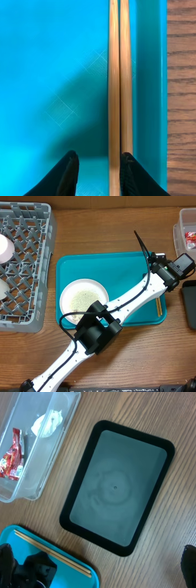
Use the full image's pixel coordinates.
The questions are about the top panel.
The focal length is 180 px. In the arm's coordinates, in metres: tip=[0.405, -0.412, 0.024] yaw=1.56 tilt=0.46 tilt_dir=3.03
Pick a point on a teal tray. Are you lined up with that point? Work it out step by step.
Teal tray: at (5, 79)
Where the gripper would land: (96, 149)
Gap right in the image ≈ -0.058 m
Gap up in the image ≈ 0.044 m
Image right, in the arm's axes = (cos(yaw), sin(yaw)) = (cos(1.56), sin(1.56)) = (0.011, 1.000)
Image up, in the arm's axes = (-sin(yaw), cos(yaw)) = (-1.000, 0.011)
Move = gap right × image right + gap up × image up = -0.058 × (0.011, 1.000) + 0.044 × (-1.000, 0.011) = (-0.045, -0.058) m
Goal = tip + move = (0.405, -0.412) + (-0.045, -0.058) = (0.360, -0.470) m
Length of the move = √((-0.045)² + (-0.058)²) = 0.073 m
Lined up (within 0.02 m)? 0.073 ≥ 0.02, so no
